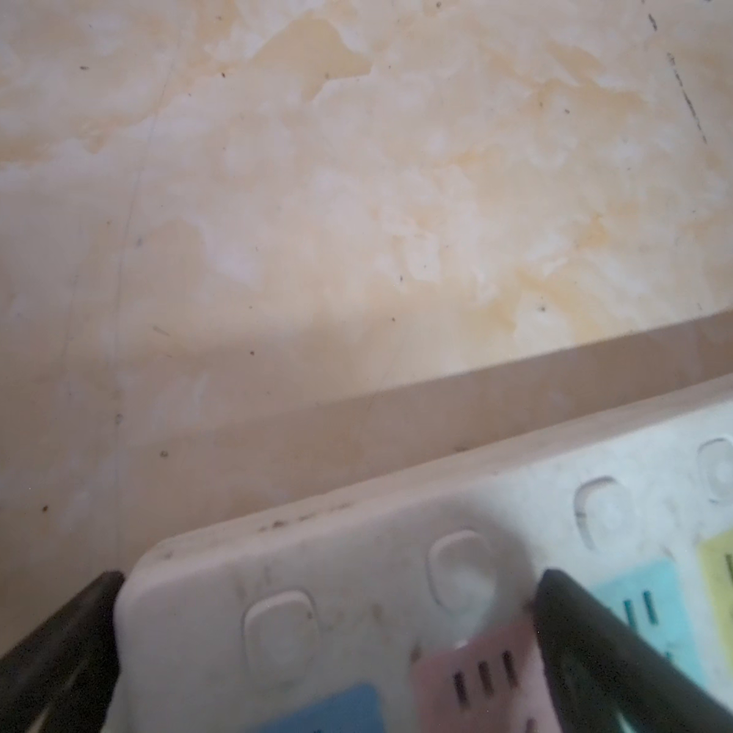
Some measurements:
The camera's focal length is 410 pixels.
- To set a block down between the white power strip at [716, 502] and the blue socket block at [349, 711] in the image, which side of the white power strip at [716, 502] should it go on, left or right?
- left
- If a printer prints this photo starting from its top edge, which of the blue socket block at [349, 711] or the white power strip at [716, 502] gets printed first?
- the white power strip
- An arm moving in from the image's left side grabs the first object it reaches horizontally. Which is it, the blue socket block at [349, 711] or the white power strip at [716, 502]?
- the blue socket block
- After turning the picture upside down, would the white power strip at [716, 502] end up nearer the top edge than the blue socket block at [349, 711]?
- no
